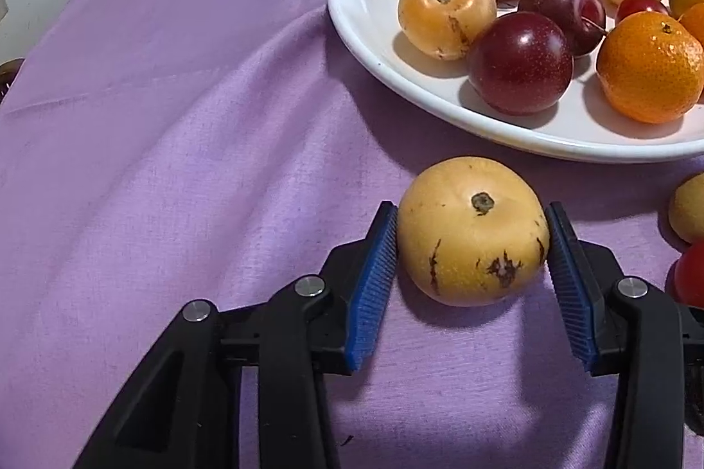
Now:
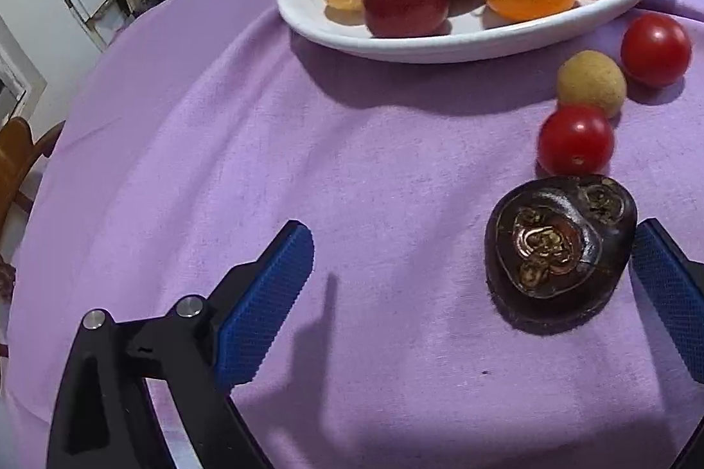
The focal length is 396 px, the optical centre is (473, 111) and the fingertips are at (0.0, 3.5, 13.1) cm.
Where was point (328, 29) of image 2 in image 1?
[399, 70]
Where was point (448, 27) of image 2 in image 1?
[555, 108]
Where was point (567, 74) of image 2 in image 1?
[690, 202]
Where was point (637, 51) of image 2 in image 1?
out of view
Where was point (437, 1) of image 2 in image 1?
[561, 77]
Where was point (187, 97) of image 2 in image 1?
[198, 111]
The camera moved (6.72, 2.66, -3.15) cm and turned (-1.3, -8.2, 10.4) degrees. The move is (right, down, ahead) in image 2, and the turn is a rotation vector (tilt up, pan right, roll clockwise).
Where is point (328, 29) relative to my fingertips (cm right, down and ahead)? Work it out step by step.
Match in image 1: (399, 70)
Lens distortion: small
Without the rotation = (399, 70) rotated by (1.3, 8.2, -10.4) degrees = (449, 70)
Disparity in x = 449 - 328 = 121 px
Pixels from centre = 449 - 473 = -24 px
Depth = (focal length · move right - pixels from centre · move ahead) / disparity = (396 · 6.72 - (-24) · (-3.15)) / 121 = (2661.12 - 75.6) / 121 = 2585.52 / 121 = 21.4 cm
Right of the camera ≈ -8.3 cm
Down from the camera ≈ -4.7 cm
From the fingertips = (right, down, depth) - fingertips = (-8.3, -4.7, 21.4) - (0.0, 3.5, 13.1) = (-8.3, -8.2, 8.3) cm
Would the fingertips close on that exact spot? no
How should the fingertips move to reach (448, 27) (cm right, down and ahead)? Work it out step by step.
Match in image 1: (555, 108)
Lens distortion: small
Without the rotation = (555, 108) rotated by (1.3, 8.2, -10.4) degrees = (613, 78)
Disparity in x = 613 - 448 = 165 px
Pixels from centre = 613 - 473 = 140 px
Depth = (focal length · move right - pixels from centre · move ahead) / disparity = (396 · 6.72 - 140 · (-3.15)) / 165 = (2661.12 - (-441)) / 165 = 3102.12 / 165 = 18.8 cm
Right of the camera = (x - centre x) · depth / focal length = (448 - 473) · 18.8 / 396 = -1.2 cm
Down from the camera = (y - centre y) · depth / focal length = (27 - 111) · 18.8 / 396 = -4.0 cm
From the fingertips = (right, down, depth) - fingertips = (-1.2, -4.0, 18.8) - (0.0, 3.5, 13.1) = (-1.2, -7.5, 5.7) cm
Would the fingertips close on that exact spot? no
